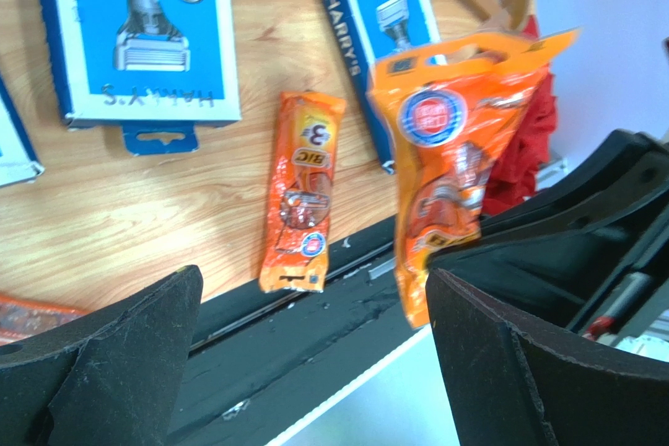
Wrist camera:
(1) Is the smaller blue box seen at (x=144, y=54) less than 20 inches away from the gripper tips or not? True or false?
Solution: True.
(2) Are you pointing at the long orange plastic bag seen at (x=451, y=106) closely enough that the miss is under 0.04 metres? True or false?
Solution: False.
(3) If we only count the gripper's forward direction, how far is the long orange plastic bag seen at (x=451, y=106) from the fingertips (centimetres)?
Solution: The long orange plastic bag seen at (x=451, y=106) lies ahead of the gripper tips, along the gripper axis, by 6.3 centimetres.
